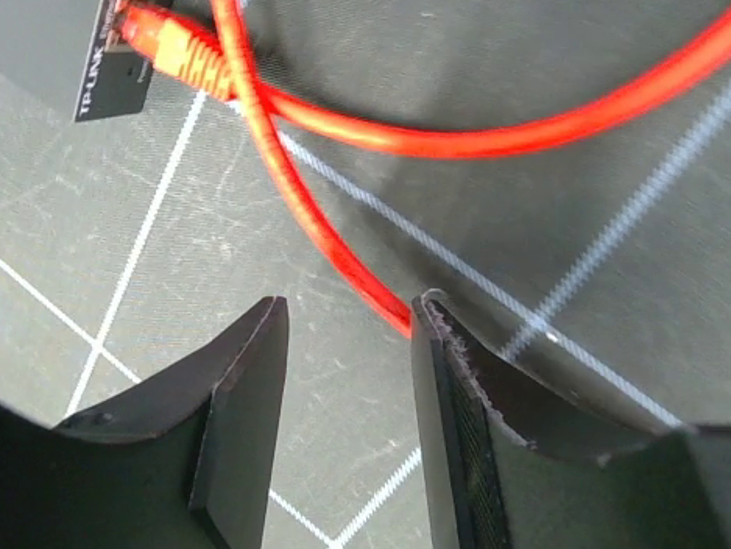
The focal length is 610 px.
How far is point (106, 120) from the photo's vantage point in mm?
184

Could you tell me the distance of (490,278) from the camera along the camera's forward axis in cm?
15.4

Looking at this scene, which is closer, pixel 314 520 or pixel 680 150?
pixel 680 150

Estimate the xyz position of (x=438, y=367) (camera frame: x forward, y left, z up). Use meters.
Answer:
(0.110, -0.013, -0.016)

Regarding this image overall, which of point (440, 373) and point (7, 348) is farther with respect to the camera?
point (7, 348)

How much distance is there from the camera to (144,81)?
170 mm

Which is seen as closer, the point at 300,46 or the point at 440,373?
the point at 440,373

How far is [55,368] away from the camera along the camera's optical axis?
0.766 feet

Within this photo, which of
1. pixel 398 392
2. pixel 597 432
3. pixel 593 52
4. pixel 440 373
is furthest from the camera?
pixel 398 392

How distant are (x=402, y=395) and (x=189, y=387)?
98mm

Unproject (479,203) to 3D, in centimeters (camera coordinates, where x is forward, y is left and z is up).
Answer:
(14.9, -2.8, 1.7)

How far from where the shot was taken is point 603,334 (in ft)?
0.486

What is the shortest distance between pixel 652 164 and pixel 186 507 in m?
0.115

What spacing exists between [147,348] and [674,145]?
17.1 cm

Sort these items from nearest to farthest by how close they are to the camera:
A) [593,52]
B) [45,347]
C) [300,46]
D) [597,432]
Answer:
[597,432] → [593,52] → [300,46] → [45,347]

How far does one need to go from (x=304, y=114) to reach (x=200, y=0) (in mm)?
46

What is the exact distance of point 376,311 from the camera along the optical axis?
0.169 m

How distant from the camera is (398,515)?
192 mm

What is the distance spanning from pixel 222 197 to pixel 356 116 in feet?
0.162

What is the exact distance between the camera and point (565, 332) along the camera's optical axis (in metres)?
0.152

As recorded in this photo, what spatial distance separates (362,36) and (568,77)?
1.94 inches

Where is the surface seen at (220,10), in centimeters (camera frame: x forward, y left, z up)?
(13.8, 3.4, 6.2)

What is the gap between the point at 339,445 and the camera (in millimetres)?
192
